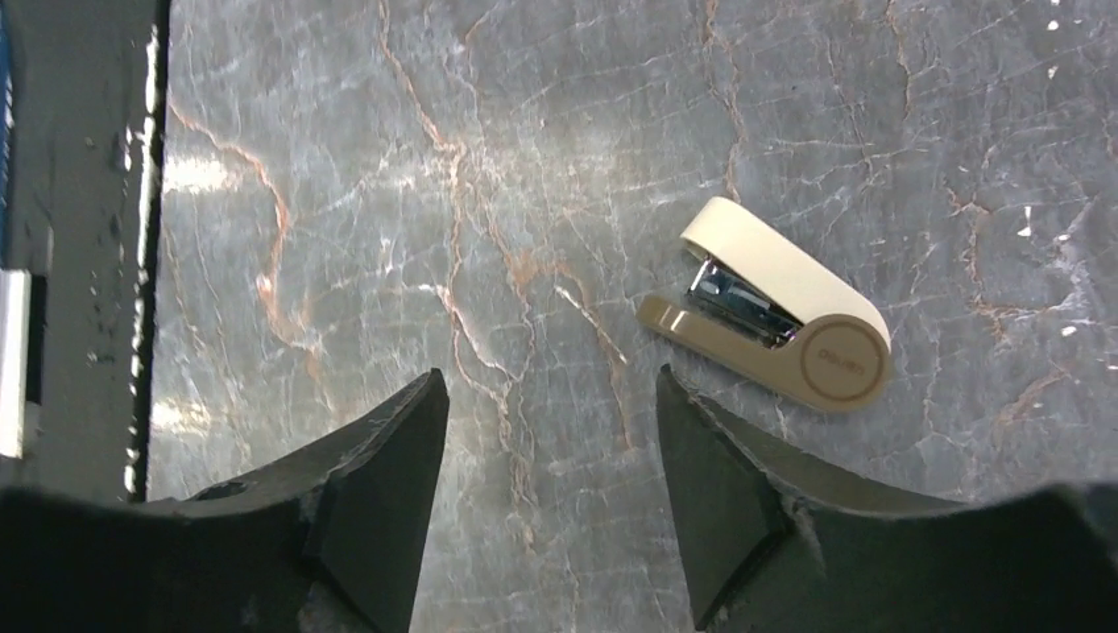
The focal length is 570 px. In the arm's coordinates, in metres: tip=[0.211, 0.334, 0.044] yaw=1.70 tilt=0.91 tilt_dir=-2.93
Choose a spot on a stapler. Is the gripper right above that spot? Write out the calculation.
Stapler: pixel (774, 319)
Spot straight below the gripper: (563, 372)
Gap right in the picture: about 0.061 m
Gap up in the picture: about 0.016 m
Picture right, in the arm's axes = (cos(yaw), sin(yaw)) = (cos(1.70), sin(1.70)) = (-0.129, 0.992)
Picture up, in the arm's axes = (-sin(yaw), cos(yaw)) = (-0.992, -0.129)
Move = gap right * picture right + gap up * picture up = 0.061 * (-0.129, 0.992) + 0.016 * (-0.992, -0.129) = (-0.024, 0.058) m
New position = tip + move = (0.211, 0.334) + (-0.024, 0.058) = (0.187, 0.392) m
Length of the move = sqrt((-0.024)^2 + 0.058^2) = 0.063 m
Lined up (within 0.02 m)? 0.063 >= 0.02, so no
